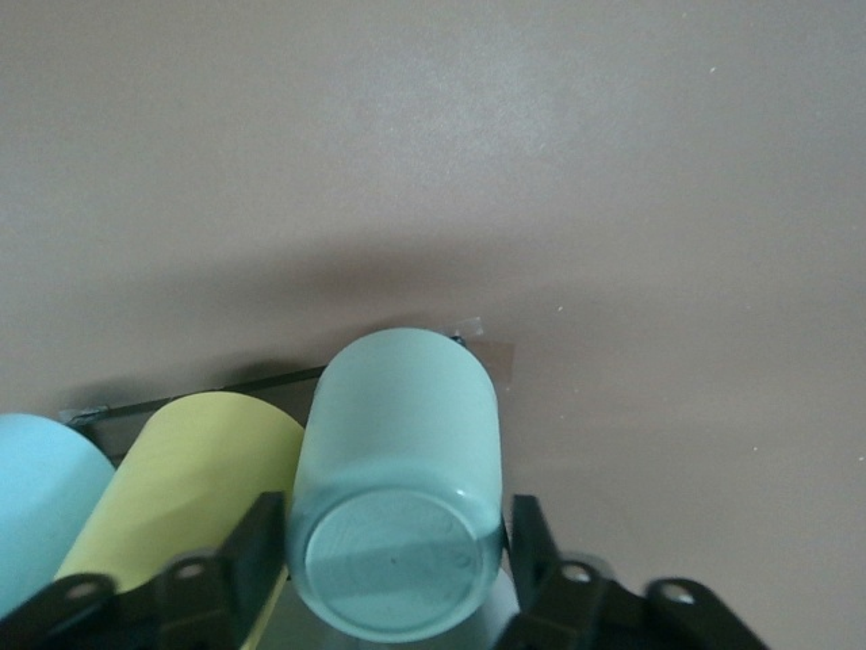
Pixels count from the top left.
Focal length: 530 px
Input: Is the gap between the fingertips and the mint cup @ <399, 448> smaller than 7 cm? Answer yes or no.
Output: Yes.
